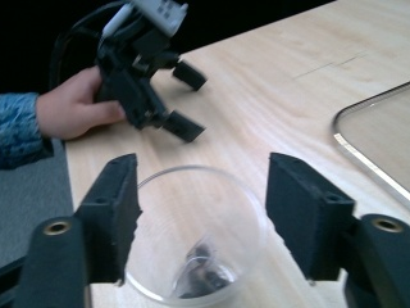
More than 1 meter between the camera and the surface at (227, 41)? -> No
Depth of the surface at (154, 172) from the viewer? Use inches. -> Close to 10.8 inches.
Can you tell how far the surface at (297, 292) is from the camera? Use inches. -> It's 7.5 inches away.
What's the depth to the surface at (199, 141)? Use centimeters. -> Approximately 29.9 centimeters.
